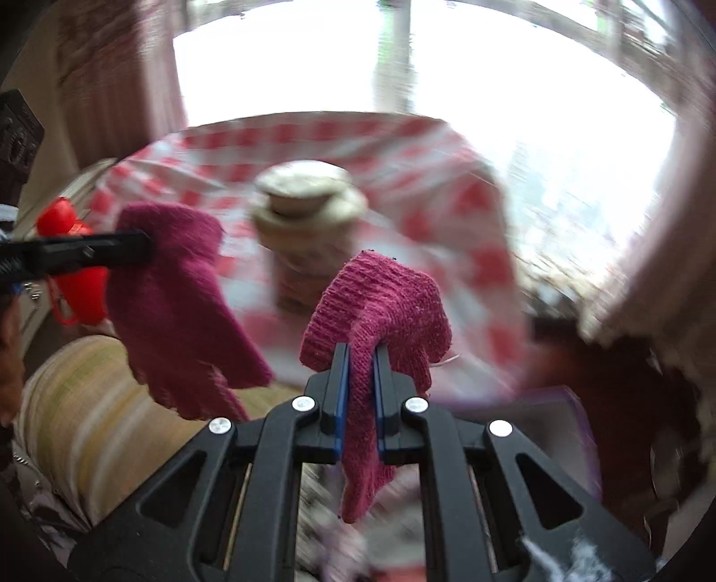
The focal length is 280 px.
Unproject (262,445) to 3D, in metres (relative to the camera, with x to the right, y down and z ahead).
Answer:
(-0.025, 0.042, 0.058)

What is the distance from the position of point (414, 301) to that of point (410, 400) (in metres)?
0.056

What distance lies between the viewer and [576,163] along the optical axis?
2.005ft

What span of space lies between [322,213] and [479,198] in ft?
0.771

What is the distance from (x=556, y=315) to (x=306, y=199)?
3.977 feet

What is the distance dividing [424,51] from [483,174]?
19.27 inches

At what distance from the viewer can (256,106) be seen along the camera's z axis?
66.4cm

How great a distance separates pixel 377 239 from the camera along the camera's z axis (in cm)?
47.9

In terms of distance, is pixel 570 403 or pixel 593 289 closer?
pixel 570 403

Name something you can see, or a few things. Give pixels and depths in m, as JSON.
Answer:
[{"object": "lidded jar", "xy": [309, 210], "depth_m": 0.276}]

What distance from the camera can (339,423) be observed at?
0.073 meters

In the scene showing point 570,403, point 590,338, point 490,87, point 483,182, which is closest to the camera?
point 570,403

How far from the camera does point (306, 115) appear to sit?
2.043ft

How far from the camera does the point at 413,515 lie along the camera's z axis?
0.719ft

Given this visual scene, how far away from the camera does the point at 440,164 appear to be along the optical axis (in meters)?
0.450

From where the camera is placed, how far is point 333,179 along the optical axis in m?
0.284

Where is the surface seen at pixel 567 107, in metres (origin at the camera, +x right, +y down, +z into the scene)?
(0.593, -0.499, 0.502)

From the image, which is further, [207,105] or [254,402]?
[207,105]
